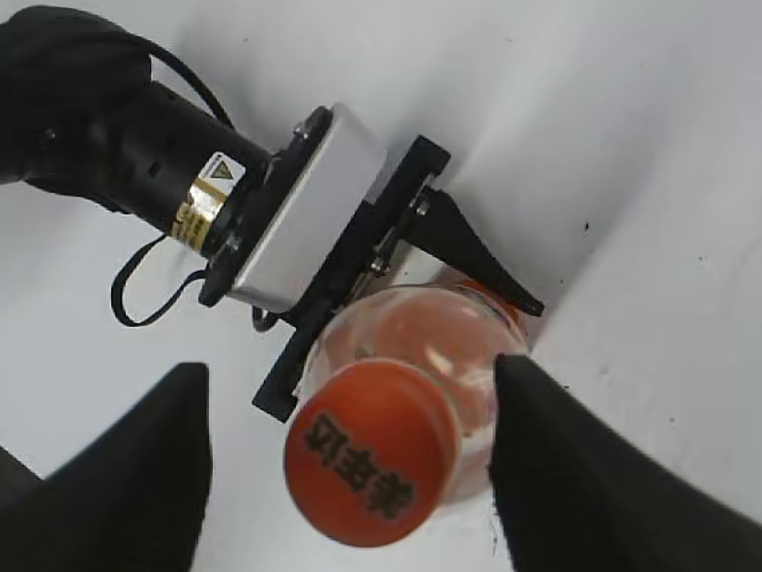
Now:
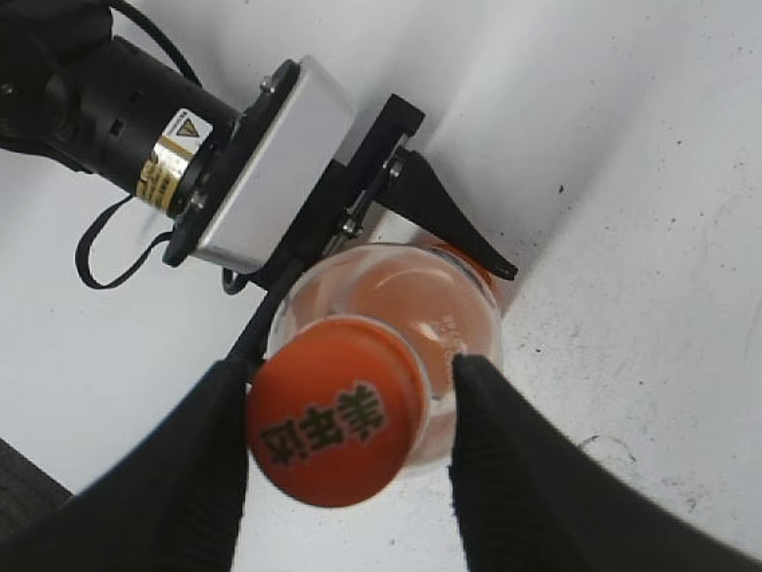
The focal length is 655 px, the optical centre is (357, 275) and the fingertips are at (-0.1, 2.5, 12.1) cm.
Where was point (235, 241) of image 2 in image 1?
[268, 282]
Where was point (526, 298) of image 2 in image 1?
[554, 334]
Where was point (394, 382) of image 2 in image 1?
[426, 424]
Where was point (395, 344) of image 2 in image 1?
[426, 387]
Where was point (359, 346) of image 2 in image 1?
[391, 388]
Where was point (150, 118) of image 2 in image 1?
[186, 161]
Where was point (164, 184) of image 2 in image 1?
[198, 224]
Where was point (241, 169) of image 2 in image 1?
[275, 212]
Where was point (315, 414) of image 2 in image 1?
[348, 458]
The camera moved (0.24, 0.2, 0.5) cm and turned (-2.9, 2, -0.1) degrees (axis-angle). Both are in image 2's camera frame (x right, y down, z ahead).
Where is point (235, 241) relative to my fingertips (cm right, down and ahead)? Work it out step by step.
Same point in image 1: (268, 282)
Lens distortion: small
Without the rotation = (268, 282) rotated by (2.9, -2, 0.1) degrees = (245, 249)
Disparity in x = 245 - 235 = 10 px
Pixels from centre = 245 - 357 = -112 px
Depth = (focal length × move right - pixels from centre × move ahead) / disparity = (655 × 0.24 - (-112) × 0.5) / 10 = (157.2 - (-56)) / 10 = 213.2 / 10 = 21.3 cm
Right of the camera = (x - centre x) × depth / focal length = (235 - 357) × 21.3 / 655 = -4.0 cm
Down from the camera = (y - centre y) × depth / focal length = (241 - 275) × 21.3 / 655 = -1.1 cm
From the fingertips = (right, down, depth) - fingertips = (-4.0, -1.1, 21.3) - (-0.1, 2.5, 12.1) = (-3.9, -3.6, 9.2) cm
Between the fingers? no
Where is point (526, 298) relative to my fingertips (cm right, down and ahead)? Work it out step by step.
Same point in image 1: (554, 334)
Lens distortion: small
Without the rotation = (554, 334) rotated by (2.9, -2, 0.1) degrees = (529, 301)
Disparity in x = 529 - 526 = 3 px, too small to triangulate
Estimated depth ≈ 33.3 cm
Right of the camera = (x - centre x) × depth / focal length = (526 - 357) × 33.3 / 655 = 8.6 cm
Down from the camera = (y - centre y) × depth / focal length = (298 - 275) × 33.3 / 655 = 1.2 cm
From the fingertips = (right, down, depth) - fingertips = (8.6, 1.2, 33.3) - (-0.1, 2.5, 12.1) = (8.7, -1.3, 21.2) cm
Between the fingers? no
